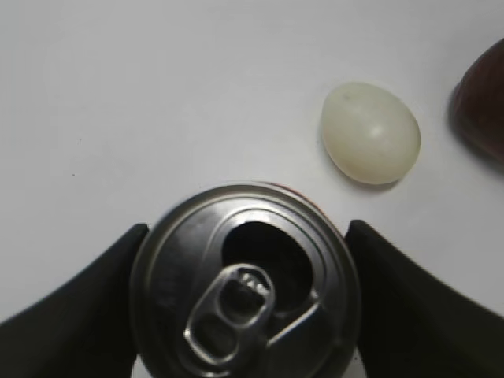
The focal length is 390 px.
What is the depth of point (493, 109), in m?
0.18
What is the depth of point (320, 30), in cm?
22.7
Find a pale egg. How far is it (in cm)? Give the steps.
Pixel: (369, 132)
Edges: (320, 128), (420, 140)
Span in pixels = √((420 − 320)² + (140 − 128)²) = 101 px
Physical span ≈ 4.6 cm
Depth = focal length × physical span ÷ span in pixels = 390 × 4.6 ÷ 101 = 17.8 cm
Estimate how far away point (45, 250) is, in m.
0.23
